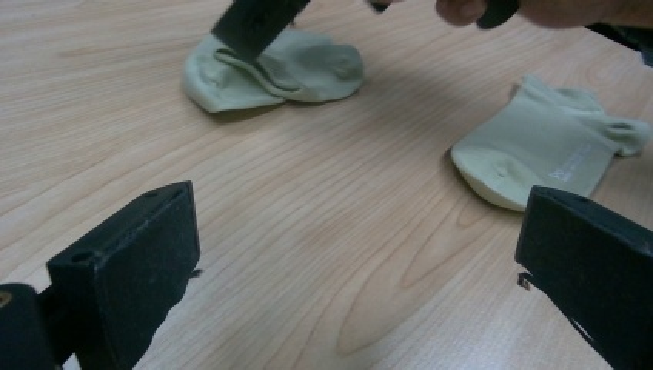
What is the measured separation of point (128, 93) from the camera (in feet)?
0.613

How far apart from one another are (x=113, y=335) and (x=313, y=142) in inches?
5.64

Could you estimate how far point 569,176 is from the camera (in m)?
0.206

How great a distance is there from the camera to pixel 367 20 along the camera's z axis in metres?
0.311

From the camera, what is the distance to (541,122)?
9.60 inches

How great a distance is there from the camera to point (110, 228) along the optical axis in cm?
6.3

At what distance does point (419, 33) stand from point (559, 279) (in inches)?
11.57

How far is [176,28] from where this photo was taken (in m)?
0.241

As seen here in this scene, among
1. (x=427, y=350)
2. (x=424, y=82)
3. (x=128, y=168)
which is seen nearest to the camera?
(x=427, y=350)

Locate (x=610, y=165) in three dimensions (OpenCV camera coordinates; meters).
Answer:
(0.200, -0.013, 0.231)

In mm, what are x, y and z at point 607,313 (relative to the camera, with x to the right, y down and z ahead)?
(55, 25, 65)

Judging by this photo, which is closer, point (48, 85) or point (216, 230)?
point (216, 230)

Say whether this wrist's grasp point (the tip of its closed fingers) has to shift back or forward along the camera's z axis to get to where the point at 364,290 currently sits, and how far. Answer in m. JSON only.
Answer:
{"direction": "forward", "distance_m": 0.023}

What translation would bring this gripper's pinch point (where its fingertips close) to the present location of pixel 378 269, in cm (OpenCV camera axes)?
(1.2, 3.0, 3.1)

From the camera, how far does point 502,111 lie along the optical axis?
24.8 cm

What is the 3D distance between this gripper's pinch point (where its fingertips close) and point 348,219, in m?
0.047

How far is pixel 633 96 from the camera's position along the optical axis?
317 millimetres

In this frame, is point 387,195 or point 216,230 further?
point 387,195

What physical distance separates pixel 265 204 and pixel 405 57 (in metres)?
0.192

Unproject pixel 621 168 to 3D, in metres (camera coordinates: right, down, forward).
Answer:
(0.207, -0.011, 0.231)

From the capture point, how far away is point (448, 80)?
10.46 inches

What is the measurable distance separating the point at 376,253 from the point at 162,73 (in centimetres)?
16.8

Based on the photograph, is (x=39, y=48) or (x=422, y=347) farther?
(x=39, y=48)

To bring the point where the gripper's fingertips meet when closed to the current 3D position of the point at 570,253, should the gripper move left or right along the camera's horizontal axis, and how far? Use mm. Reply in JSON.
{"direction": "right", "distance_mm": 44}

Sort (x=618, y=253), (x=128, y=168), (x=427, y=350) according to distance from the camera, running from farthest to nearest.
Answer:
(x=128, y=168) > (x=427, y=350) > (x=618, y=253)

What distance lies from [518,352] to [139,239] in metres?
0.142

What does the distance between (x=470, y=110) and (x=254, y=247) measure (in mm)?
189
